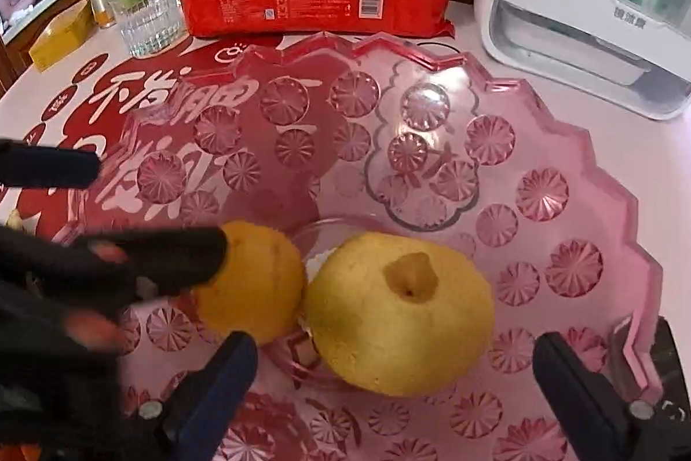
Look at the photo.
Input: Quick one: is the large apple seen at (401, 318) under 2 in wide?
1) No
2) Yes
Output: 1
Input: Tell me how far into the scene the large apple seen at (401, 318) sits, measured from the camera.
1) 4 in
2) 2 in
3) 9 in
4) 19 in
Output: 1
